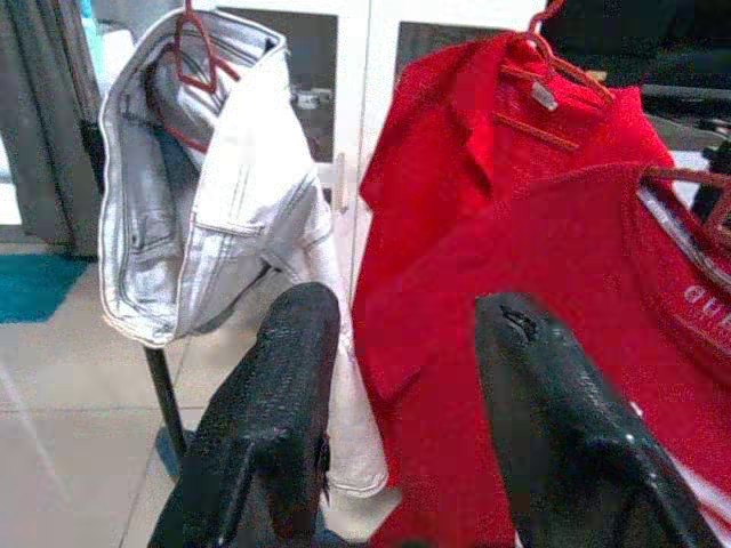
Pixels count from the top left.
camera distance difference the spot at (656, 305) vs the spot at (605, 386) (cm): 24.9
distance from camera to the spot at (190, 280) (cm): 40.9
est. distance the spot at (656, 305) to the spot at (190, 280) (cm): 36.7
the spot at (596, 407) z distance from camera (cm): 6.2
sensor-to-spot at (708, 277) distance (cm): 29.4
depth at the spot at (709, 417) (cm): 30.4
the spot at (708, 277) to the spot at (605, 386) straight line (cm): 29.3
